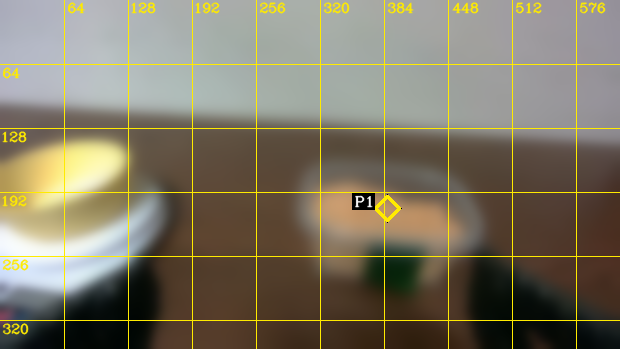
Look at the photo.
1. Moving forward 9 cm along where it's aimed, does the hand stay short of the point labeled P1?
yes
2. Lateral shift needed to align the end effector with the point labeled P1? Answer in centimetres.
7.6 right
